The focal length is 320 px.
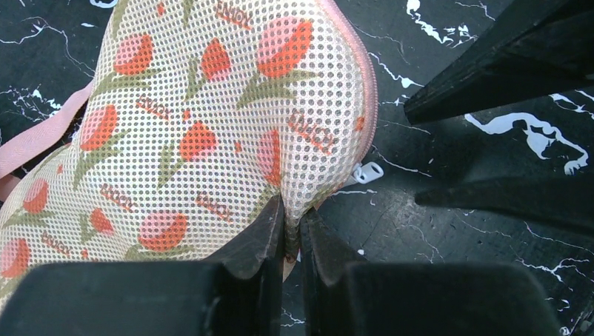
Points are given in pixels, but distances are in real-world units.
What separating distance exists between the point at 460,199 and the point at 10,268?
10.14 inches

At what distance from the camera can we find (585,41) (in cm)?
10.1

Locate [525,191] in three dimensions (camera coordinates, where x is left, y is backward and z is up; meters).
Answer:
(-0.069, -0.096, -0.007)

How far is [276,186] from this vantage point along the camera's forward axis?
0.482 feet

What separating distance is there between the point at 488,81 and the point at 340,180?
0.07 meters

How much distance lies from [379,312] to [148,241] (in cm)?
16.4

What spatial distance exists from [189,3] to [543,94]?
0.523ft

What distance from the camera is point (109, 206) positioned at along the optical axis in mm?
171

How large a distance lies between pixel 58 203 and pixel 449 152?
0.25 meters

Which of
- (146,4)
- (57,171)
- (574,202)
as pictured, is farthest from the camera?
(57,171)

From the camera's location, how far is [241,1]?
131 millimetres

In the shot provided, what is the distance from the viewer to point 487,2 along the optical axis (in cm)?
22.0

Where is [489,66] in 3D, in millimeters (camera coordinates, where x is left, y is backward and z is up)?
(-68, -112, 36)

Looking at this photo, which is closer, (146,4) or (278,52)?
(278,52)

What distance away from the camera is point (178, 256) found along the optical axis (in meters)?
0.17

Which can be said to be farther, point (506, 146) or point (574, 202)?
point (506, 146)

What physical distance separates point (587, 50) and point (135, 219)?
8.03 inches

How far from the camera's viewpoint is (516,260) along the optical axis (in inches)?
8.47

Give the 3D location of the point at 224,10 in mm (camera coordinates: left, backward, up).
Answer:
(31, -136, 67)

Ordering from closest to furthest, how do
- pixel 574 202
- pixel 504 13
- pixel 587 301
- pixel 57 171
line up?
1. pixel 574 202
2. pixel 504 13
3. pixel 57 171
4. pixel 587 301

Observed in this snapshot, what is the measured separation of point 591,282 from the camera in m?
0.21

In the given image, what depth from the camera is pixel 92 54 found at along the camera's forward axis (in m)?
0.24

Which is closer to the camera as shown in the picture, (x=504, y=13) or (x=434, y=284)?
(x=434, y=284)
